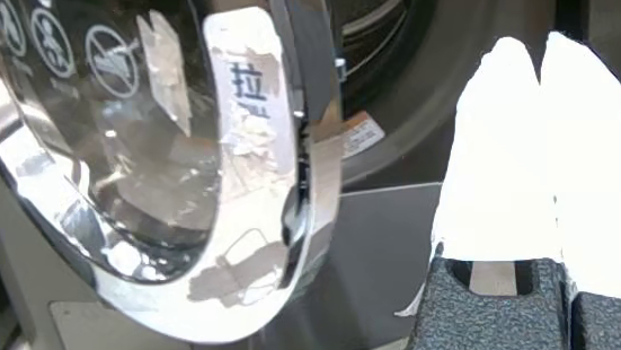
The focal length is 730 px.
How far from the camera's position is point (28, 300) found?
3.328 feet

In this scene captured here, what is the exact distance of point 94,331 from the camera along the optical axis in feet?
3.343

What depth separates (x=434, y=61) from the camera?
76.6 centimetres

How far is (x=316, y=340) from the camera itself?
943 mm

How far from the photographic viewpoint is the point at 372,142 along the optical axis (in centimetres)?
82.0

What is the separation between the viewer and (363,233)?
2.850 ft
